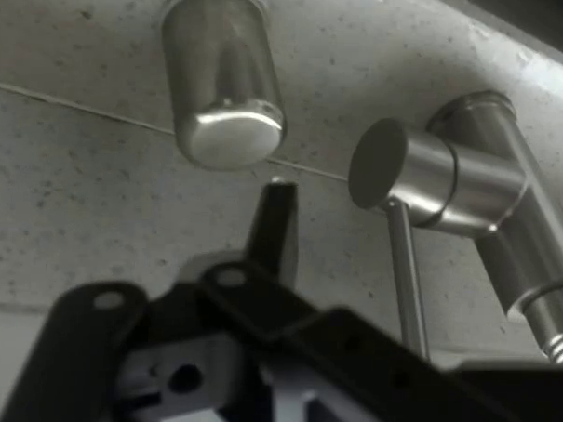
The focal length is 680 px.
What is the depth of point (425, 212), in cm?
30.8
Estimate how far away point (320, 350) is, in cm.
8.9
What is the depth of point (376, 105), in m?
0.36
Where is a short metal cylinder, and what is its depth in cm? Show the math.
Position in the image: (225, 84)
Edges: (169, 84), (274, 70)
Apparent size = sqrt((274 - 169)^2 + (84 - 70)^2) = 106 px
True size: about 4.0 cm
Depth = focal length * true size / apparent size = 680 * 4.0 / 106 = 25.7 cm
